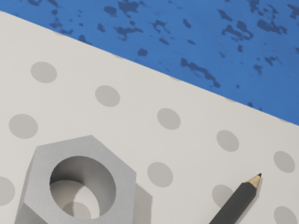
Need depth of the nut @ (x=90, y=173) from the camera.
Answer: 189mm.
From the camera's point of view, is the spot at (x=103, y=131) more than 500mm away?
Answer: No.
How far off is the nut @ (x=90, y=173) from the spot at (x=96, y=130)?
Answer: 29mm.
What distance is the spot at (x=96, y=130) from the camera at?
Answer: 213mm.
How far from the camera would you say the spot at (x=186, y=148) is?
Answer: 227mm.
depth from camera for the spot at (x=258, y=65)
Answer: 279mm.
Give the depth of the spot at (x=282, y=116) relative to the camera.
Answer: 264mm.
what is distance of the spot at (x=110, y=61) to the camera
Answer: 239mm.
